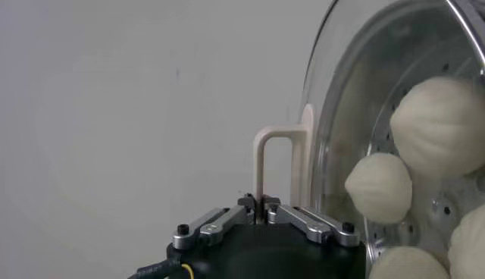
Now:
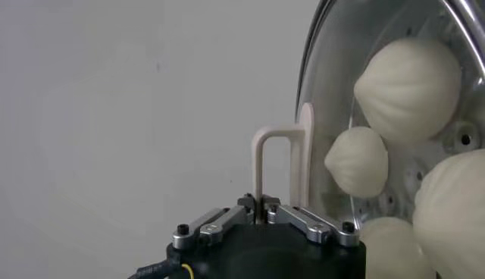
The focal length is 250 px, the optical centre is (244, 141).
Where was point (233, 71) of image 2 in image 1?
[252, 80]
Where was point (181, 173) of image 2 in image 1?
[189, 177]
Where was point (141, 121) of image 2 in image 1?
[155, 120]
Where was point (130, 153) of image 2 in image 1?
[140, 151]
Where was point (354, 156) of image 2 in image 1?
[378, 183]
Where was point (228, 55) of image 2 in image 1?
[249, 64]
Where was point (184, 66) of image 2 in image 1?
[204, 70]
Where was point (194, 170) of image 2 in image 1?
[203, 174]
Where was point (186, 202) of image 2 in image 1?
[191, 205]
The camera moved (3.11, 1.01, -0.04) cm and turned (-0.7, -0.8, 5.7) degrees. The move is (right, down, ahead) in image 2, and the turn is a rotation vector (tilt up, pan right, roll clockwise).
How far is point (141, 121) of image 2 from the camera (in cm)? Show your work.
In image 1: (155, 120)
Lens distortion: small
With the camera's turn undone = (155, 120) rotated by (0.7, 0.8, -5.7) degrees = (157, 126)
Shift in x = 157 − 141 = 16 px
Pixels from centre = 157 − 244 = -87 px
Depth = (focal length × move right − pixels from centre × move ahead) ÷ shift = (250 × 3.11 − (-87) × (-0.04)) ÷ 16 = (777.5 − 3.48) ÷ 16 = 774.02 ÷ 16 = 48.4 cm
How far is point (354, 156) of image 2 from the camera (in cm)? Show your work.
In image 1: (378, 183)
Lens distortion: small
With the camera's turn undone = (378, 183) rotated by (0.7, 0.8, -5.7) degrees = (386, 166)
Shift in x = 386 − 354 = 32 px
Pixels from centre = 386 − 244 = 142 px
Depth = (focal length × move right − pixels from centre × move ahead) ÷ shift = (250 × 3.11 − 142 × (-0.04)) ÷ 32 = (777.5 − (-5.68)) ÷ 32 = 783.18 ÷ 32 = 24.5 cm
